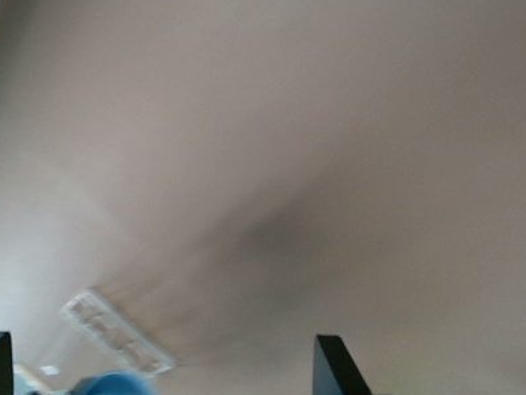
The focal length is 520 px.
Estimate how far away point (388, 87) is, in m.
0.523
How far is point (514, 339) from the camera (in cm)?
63.2
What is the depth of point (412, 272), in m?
0.643
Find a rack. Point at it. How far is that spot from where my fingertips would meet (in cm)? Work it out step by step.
Where the fingertips would meet: at (168, 346), depth ≈ 16.4 cm
Rack: at (117, 330), depth ≈ 105.6 cm
Ahead = object depth - fingertip depth = 105.6 - 16.4 = 89.2 cm
Right of the fingertips ≈ -16.4 cm
Down from the fingertips ≈ 29.3 cm
Distance = √(ahead² + right² + down²) = √(89.2² + (-16.4)² + 29.3²) = 95.3 cm
